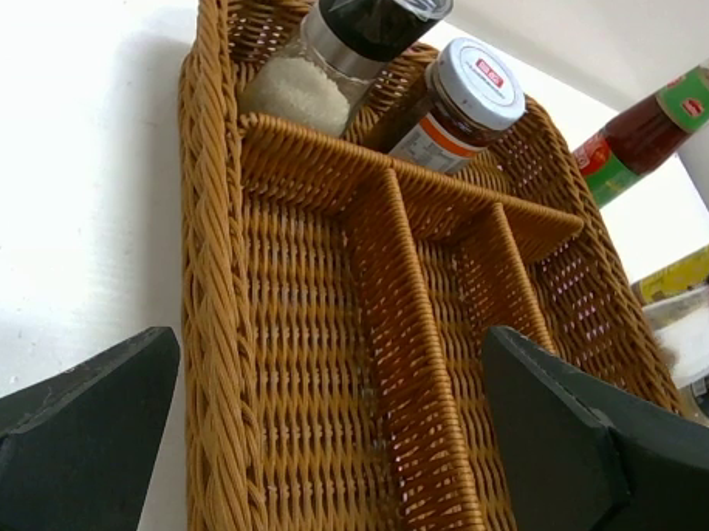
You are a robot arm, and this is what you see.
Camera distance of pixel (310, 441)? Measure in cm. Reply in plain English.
Pixel (310, 441) lies at roughly 27.8 centimeters from the camera.

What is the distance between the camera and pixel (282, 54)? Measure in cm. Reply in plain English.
Seen from the camera, pixel (282, 54) lies at a depth of 33.3 centimeters.

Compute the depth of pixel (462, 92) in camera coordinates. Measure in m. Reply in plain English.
The estimated depth of pixel (462, 92) from the camera is 0.342 meters.

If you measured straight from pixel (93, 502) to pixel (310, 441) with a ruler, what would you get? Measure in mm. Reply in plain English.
The direct distance between pixel (93, 502) and pixel (310, 441) works out to 183 millimeters.

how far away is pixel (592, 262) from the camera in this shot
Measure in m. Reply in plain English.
Pixel (592, 262) is at a depth of 0.418 meters.

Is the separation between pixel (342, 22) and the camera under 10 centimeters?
no

